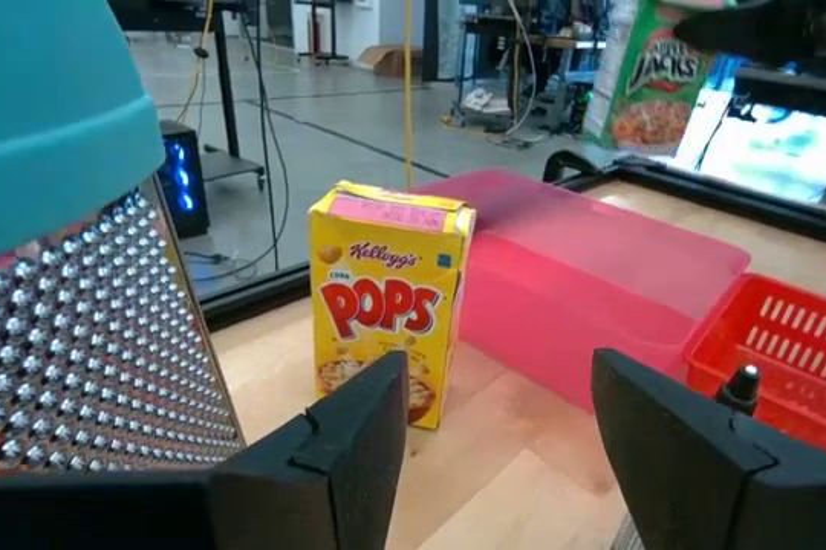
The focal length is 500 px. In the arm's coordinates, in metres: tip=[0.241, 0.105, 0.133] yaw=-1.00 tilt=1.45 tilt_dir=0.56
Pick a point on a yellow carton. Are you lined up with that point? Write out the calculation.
Yellow carton: at (390, 318)
Going straight down, the gripper lands: below the image
Gap right in the image ≈ -0.033 m
Gap up in the image ≈ 0.127 m
Image right, in the arm's axes = (cos(yaw), sin(yaw)) = (cos(-1.00), sin(-1.00)) = (0.540, -0.841)
Image up, in the arm's axes = (-sin(yaw), cos(yaw)) = (0.841, 0.540)
Move = gap right × image right + gap up × image up = -0.033 × (0.540, -0.841) + 0.127 × (0.841, 0.540) = (0.089, 0.096) m
New position = tip + move = (0.241, 0.105) + (0.089, 0.096) = (0.330, 0.201) m
Distance to move = √(0.089² + 0.096²) = 0.131 m
Lined up (within 0.02 m)? 0.131 ≥ 0.02, so no
